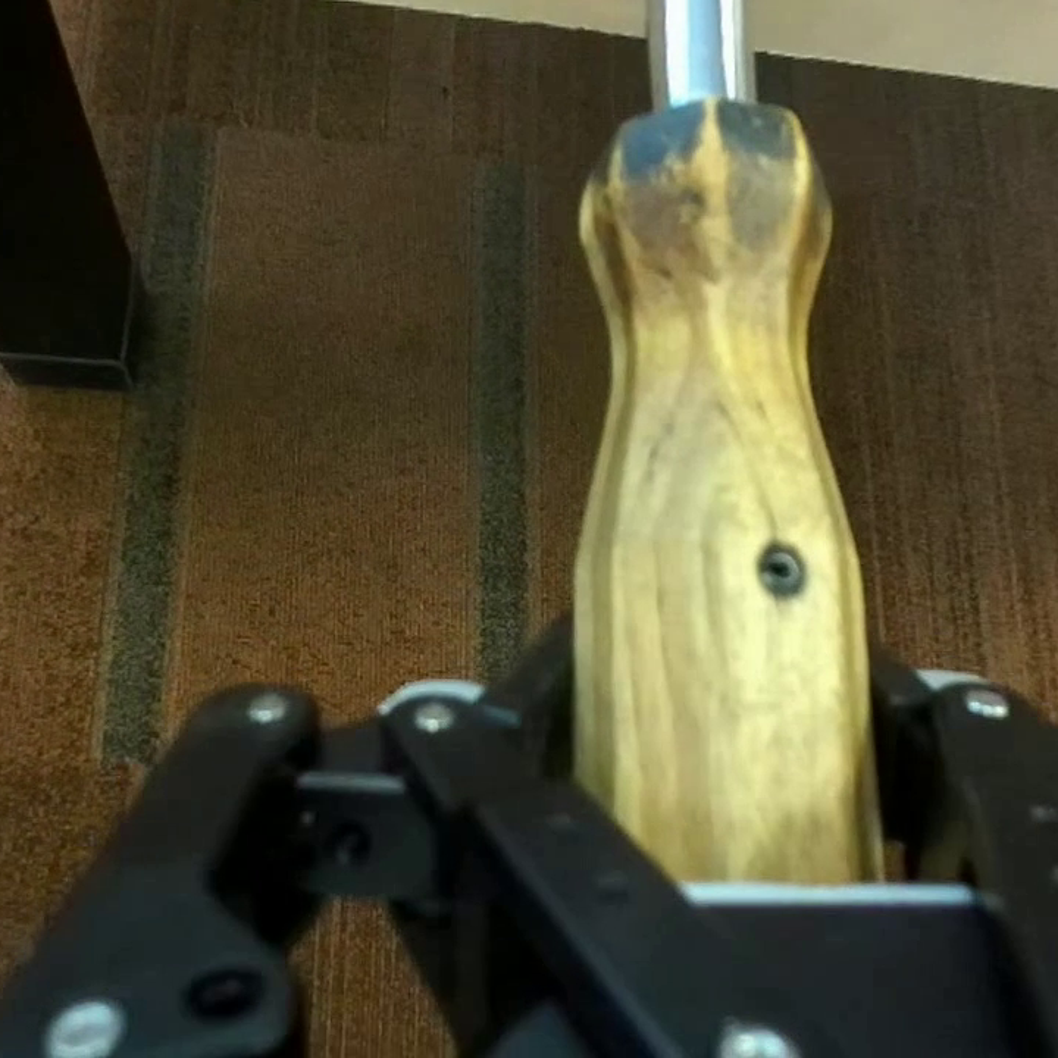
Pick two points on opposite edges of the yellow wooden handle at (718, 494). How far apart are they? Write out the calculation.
Physical size ≈ 3.2 cm
Edge pixels: (587, 505), (837, 485)
Size in pixels = √((837 − 587)² + (505 − 485)²) = 251 px
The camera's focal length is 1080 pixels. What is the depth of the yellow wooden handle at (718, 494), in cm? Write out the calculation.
Depth = focal length × physical size / size in pixels = 1080 × 3.2 / 251 = 13.8 cm
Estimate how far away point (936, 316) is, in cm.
114.9
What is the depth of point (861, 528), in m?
1.08
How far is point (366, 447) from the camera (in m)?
1.03
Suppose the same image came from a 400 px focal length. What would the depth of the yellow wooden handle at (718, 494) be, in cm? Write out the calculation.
Depth = focal length × physical size / size in pixels = 400 × 3.2 / 251 = 5.1 cm
